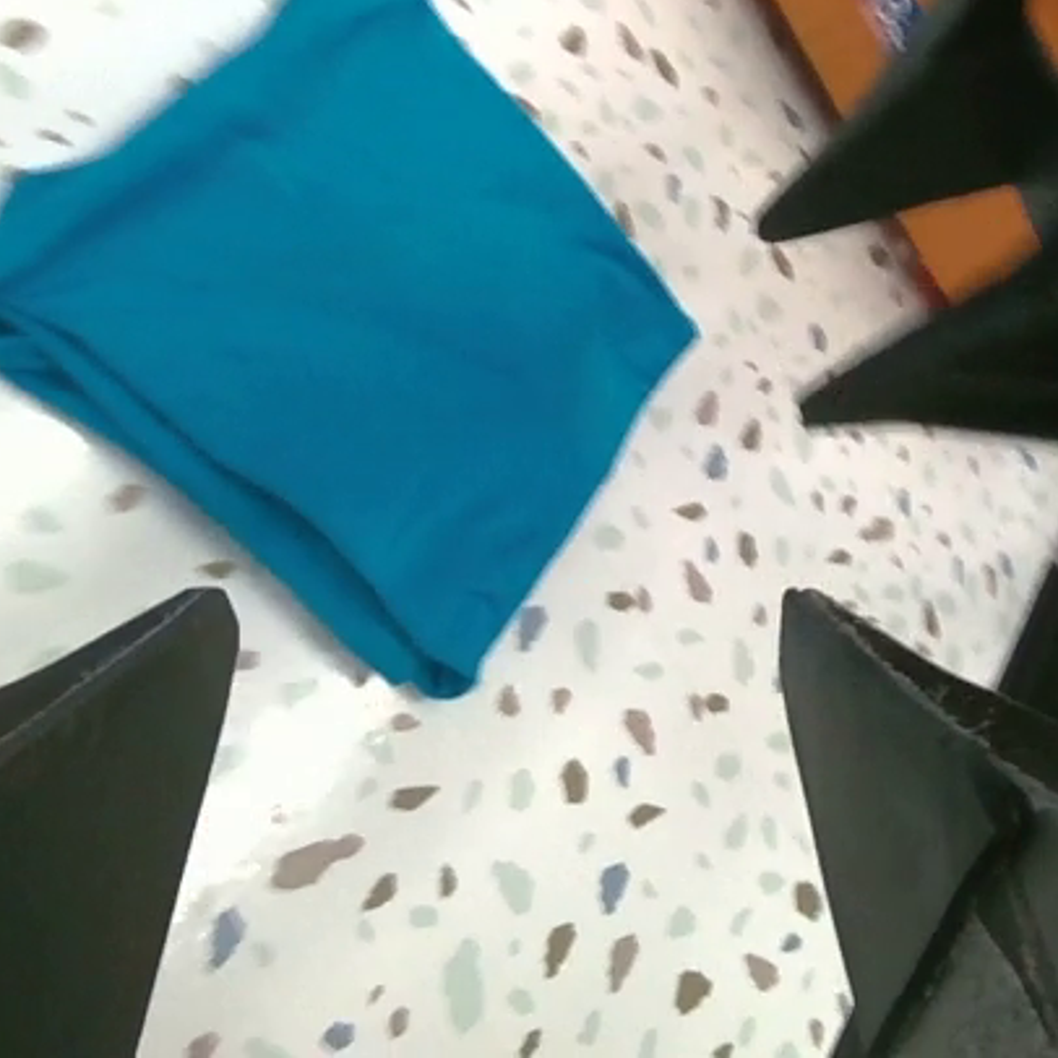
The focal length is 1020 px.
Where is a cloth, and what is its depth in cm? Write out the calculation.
Position in the image: (337, 290)
Endpoints: (150, 120), (601, 478)
Size in pixels = sqrt((601 - 150)**2 + (478 - 120)**2) = 576 px
Physical size ~ 20.6 cm
Distance from the camera = focal length * physical size / size in pixels = 1020 * 20.6 / 576 = 36.5 cm
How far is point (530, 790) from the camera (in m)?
0.371
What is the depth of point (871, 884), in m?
0.108
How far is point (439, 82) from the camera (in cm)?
40.6
